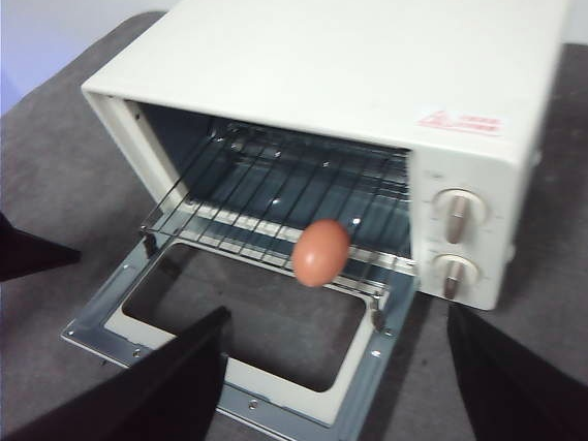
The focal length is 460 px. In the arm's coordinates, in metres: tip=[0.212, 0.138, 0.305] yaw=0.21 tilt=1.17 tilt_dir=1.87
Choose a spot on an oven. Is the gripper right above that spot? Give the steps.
Oven: pixel (341, 54)
Going straight down, the gripper lands: below the picture
Error right in the picture ≈ -0.012 m
Error up in the picture ≈ 0.276 m
Picture right, in the arm's axes = (cos(yaw), sin(yaw)) = (cos(0.21), sin(0.21)) = (0.978, 0.208)
Picture up, in the arm's axes = (-sin(yaw), cos(yaw)) = (-0.208, 0.978)
Move = error right × picture right + error up × picture up = -0.012 × (0.978, 0.208) + 0.276 × (-0.208, 0.978) = (-0.069, 0.267) m
Goal = tip + move = (0.212, 0.138) + (-0.069, 0.267) = (0.143, 0.405) m
Distance to move = √((-0.069)² + 0.267²) = 0.276 m
Lined up (within 0.02 m)? 0.276 ≥ 0.02, so no
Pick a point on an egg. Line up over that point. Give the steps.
Egg: pixel (319, 254)
Going straight down, the gripper lands: below the picture
Error right in the picture ≈ -0.052 m
Error up in the picture ≈ 0.171 m
Picture right, in the arm's axes = (cos(yaw), sin(yaw)) = (cos(0.21), sin(0.21)) = (0.978, 0.208)
Picture up, in the arm's axes = (-sin(yaw), cos(yaw)) = (-0.208, 0.978)
Move = error right × picture right + error up × picture up = -0.052 × (0.978, 0.208) + 0.171 × (-0.208, 0.978) = (-0.086, 0.156) m
Goal = tip + move = (0.212, 0.138) + (-0.086, 0.156) = (0.126, 0.294) m
Distance to move = √((-0.086)² + 0.156²) = 0.178 m
Already lined up (within 0.02 m)? 0.178 ≥ 0.02, so no
